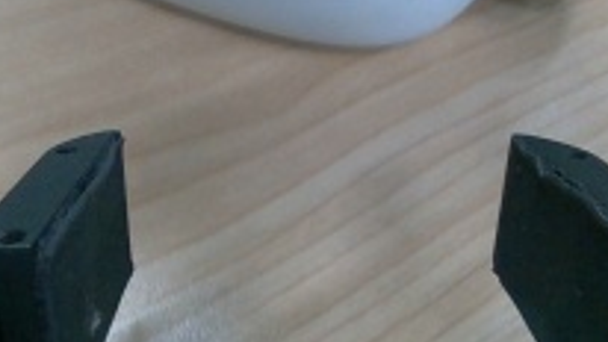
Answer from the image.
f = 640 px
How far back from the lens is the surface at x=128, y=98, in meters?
0.16m
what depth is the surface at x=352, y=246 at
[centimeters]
15cm
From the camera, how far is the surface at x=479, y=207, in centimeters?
16cm
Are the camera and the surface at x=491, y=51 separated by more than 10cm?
yep
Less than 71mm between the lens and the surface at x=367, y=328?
nope
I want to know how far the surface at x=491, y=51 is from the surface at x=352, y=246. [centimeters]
8cm
